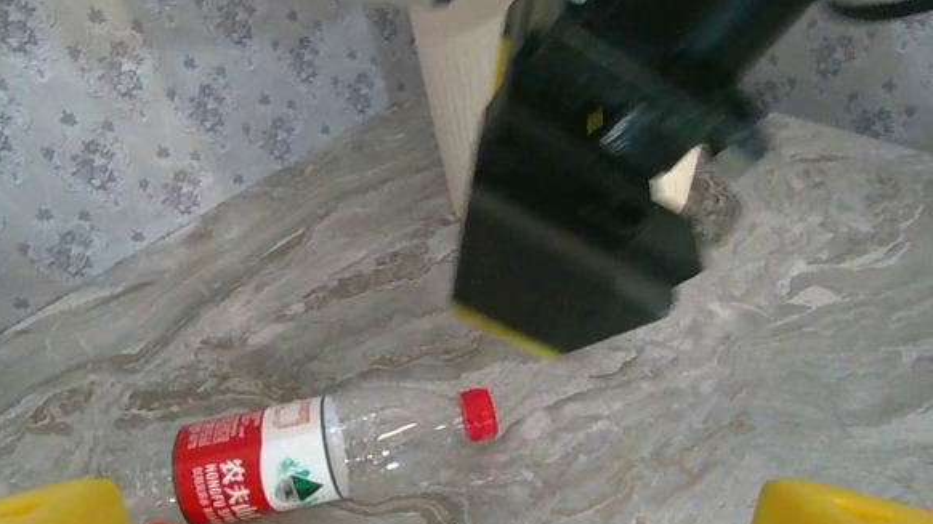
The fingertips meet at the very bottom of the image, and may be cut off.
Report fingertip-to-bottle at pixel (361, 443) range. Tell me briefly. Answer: Estimated at 34.6 cm.
